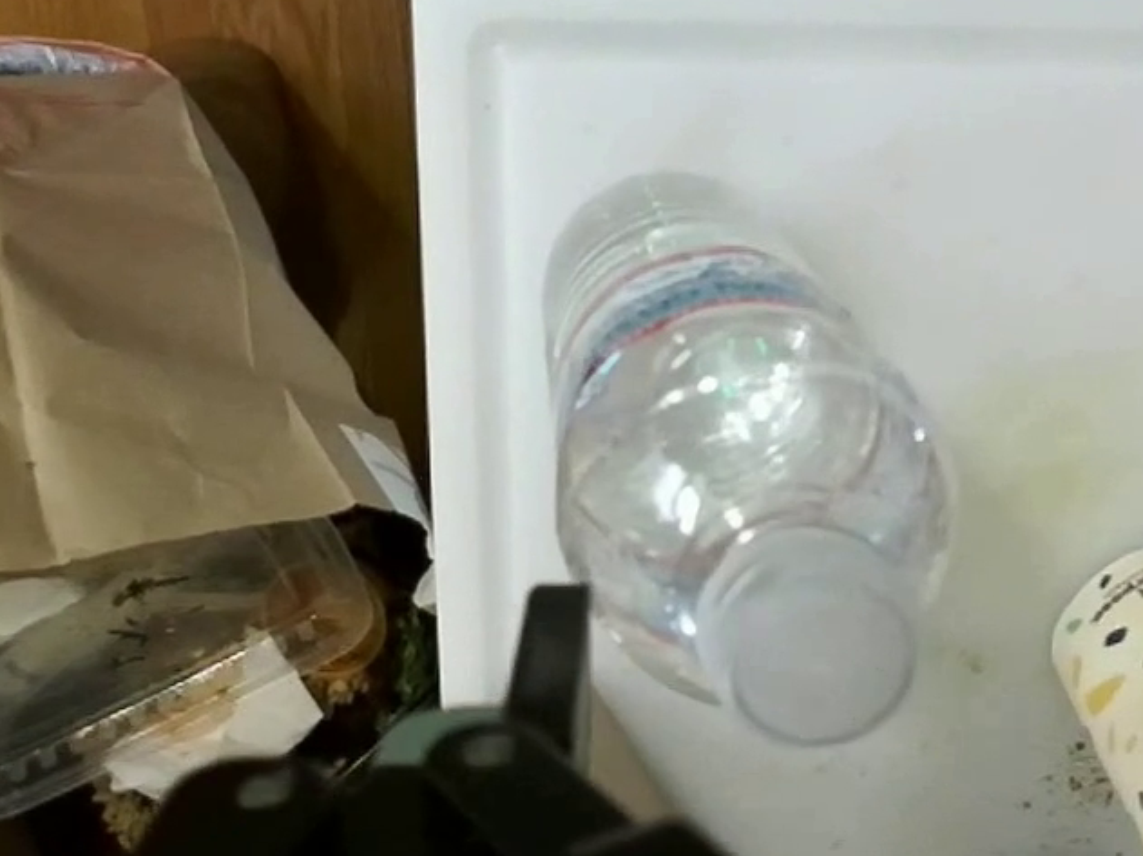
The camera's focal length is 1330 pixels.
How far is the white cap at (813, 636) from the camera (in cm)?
16.7
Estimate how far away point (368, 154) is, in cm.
129.2
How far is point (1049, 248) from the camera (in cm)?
35.4
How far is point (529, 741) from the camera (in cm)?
12.2
